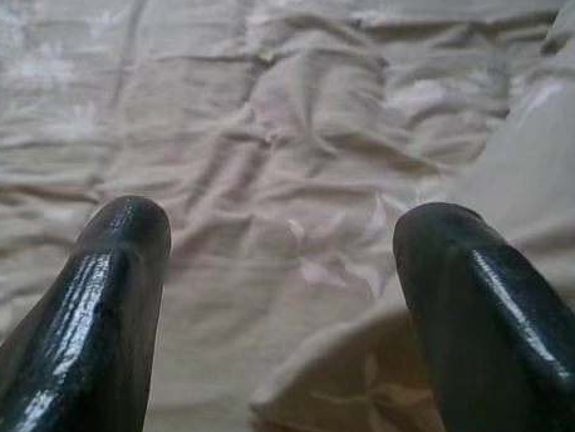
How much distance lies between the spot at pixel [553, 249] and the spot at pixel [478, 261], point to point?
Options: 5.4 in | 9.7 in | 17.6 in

9.7 in

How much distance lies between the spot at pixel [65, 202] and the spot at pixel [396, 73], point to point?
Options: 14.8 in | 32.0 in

14.8 in

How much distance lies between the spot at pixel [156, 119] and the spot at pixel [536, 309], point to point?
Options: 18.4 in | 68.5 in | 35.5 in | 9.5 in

18.4 in

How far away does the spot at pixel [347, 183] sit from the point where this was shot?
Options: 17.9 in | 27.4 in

17.9 in

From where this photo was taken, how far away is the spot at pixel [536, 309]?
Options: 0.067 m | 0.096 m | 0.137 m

0.067 m

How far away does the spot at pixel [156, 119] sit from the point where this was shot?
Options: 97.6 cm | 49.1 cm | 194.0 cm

49.1 cm

